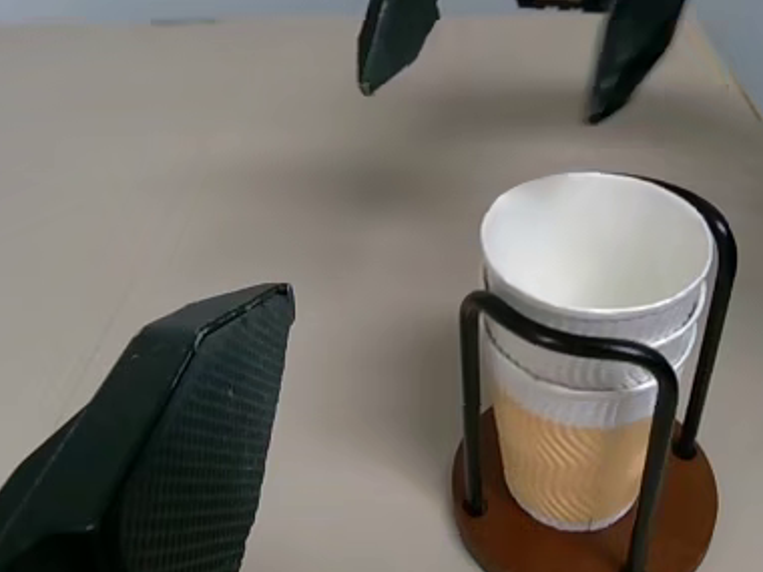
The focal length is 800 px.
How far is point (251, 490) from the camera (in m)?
0.087
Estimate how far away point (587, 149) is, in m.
0.531
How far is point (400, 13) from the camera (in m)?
0.267
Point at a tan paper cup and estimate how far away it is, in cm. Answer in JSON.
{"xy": [595, 253], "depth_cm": 28.4}
